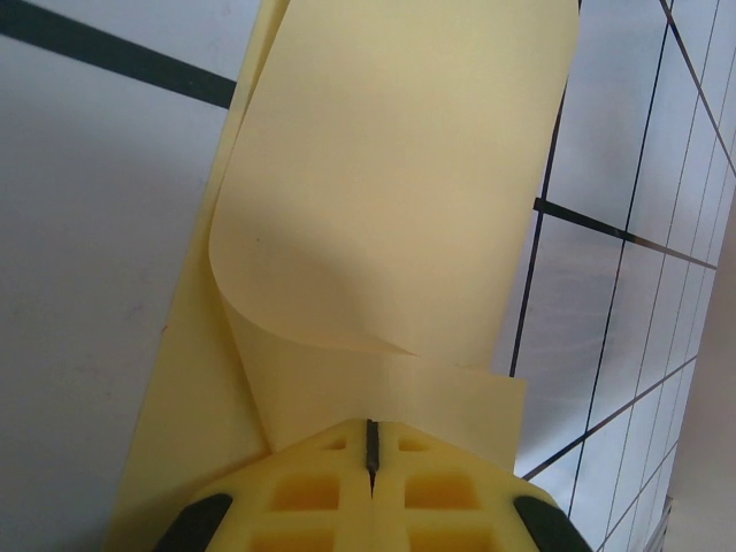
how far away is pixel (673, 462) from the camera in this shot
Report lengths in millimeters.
517
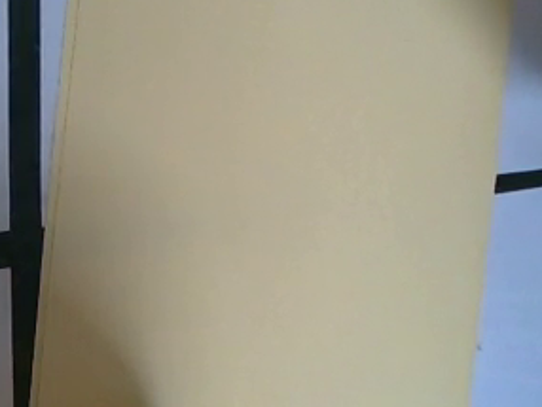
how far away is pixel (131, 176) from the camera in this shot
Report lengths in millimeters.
90
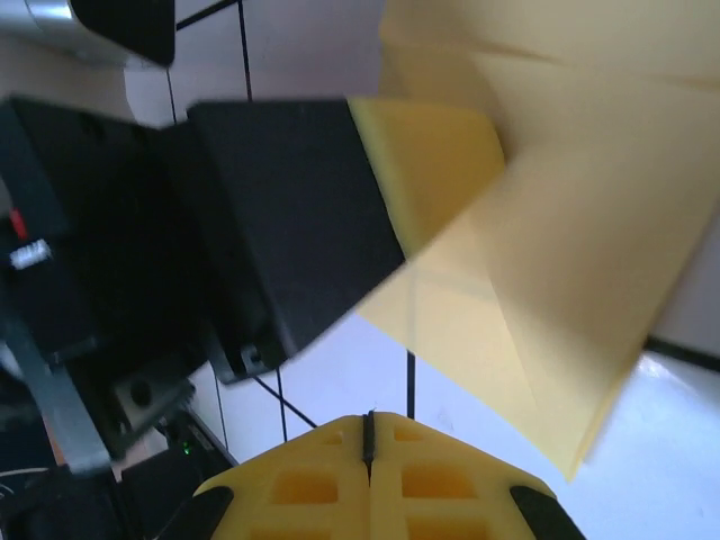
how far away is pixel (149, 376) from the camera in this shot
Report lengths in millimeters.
93
